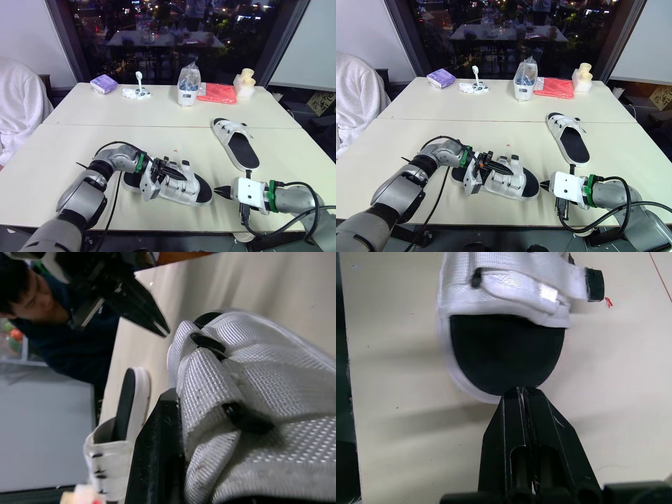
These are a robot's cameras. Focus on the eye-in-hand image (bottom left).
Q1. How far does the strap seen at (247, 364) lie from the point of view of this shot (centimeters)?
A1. Estimated at 7.3 cm.

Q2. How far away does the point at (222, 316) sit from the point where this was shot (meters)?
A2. Depth: 0.111 m.

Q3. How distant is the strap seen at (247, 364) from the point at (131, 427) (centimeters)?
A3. About 27.8 cm, straight-line.

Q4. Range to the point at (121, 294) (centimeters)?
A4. Close to 17.1 cm.

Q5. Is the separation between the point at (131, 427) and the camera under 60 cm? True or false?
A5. true

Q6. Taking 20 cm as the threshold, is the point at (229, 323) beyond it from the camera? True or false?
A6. false

